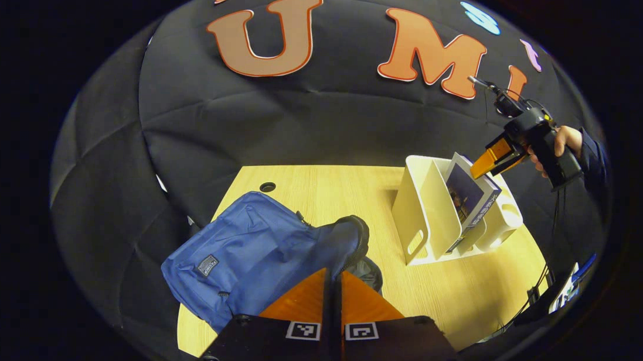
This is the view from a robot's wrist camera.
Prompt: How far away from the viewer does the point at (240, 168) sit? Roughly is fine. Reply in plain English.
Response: Roughly 708 mm from the viewpoint.

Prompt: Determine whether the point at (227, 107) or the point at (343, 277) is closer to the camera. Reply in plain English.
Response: The point at (343, 277) is nearer the lens.

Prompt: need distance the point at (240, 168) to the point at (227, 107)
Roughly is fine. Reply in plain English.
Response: That's roughly 295 mm.

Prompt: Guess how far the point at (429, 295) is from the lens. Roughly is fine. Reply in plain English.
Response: Depth: 291 mm.

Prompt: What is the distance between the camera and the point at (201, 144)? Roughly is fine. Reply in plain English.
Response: It's roughly 573 mm from the lens.

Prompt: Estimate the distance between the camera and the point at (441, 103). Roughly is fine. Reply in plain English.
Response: 470 mm, roughly.

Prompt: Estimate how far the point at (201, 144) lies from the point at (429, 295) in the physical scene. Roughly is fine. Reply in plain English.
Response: Around 854 mm.

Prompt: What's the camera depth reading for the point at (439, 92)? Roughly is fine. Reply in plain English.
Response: The point at (439, 92) sits about 443 mm away.

